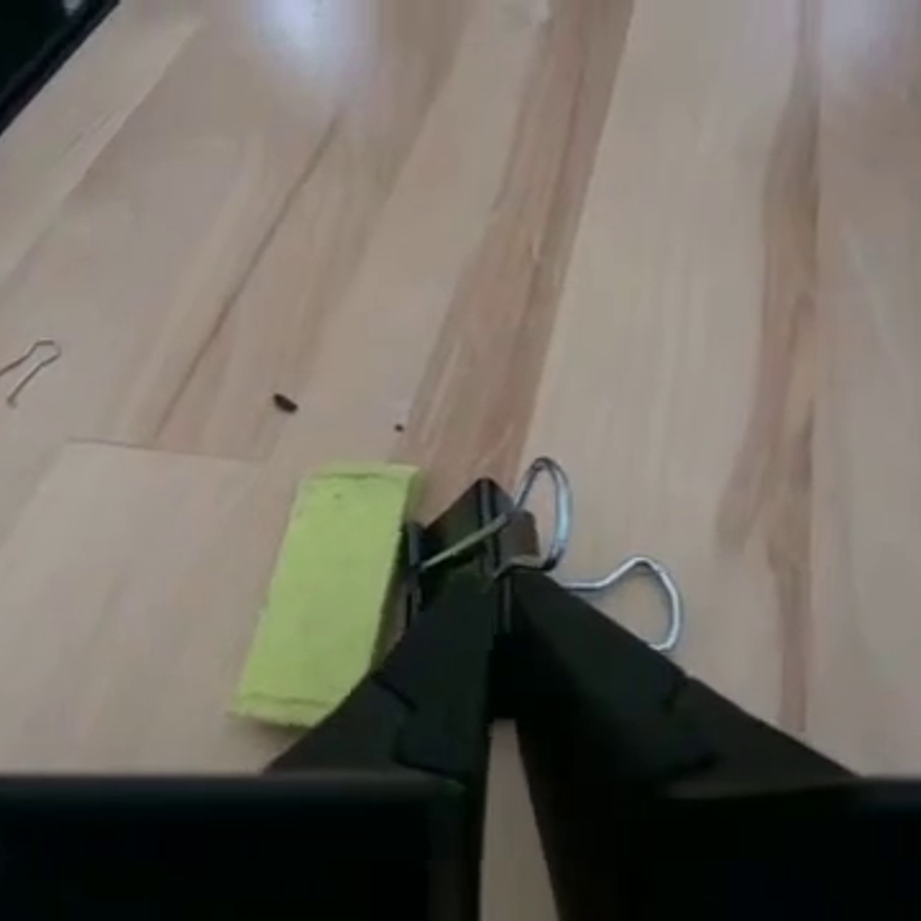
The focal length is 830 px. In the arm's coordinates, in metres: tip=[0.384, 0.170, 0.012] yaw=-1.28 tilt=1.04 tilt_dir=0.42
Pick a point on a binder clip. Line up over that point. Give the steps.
Binder clip: at (474, 533)
Spot straight below the gripper: (514, 669)
Error right in the picture ≈ -0.005 m
Error up in the picture ≈ 0.019 m
Picture right, in the arm's axes = (cos(yaw), sin(yaw)) = (cos(-1.28), sin(-1.28)) = (0.287, -0.958)
Picture up, in the arm's axes = (-sin(yaw), cos(yaw)) = (0.958, 0.287)
Move = error right * picture right + error up * picture up = -0.005 * (0.287, -0.958) + 0.019 * (0.958, 0.287) = (0.017, 0.010) m
Target = tip + move = (0.384, 0.170) + (0.017, 0.010) = (0.401, 0.180) m
Length of the move = sqrt(0.017^2 + 0.010^2) = 0.01972 m
Lined up before the move (within 0.02 m)? 0.01972 < 0.02, so yes
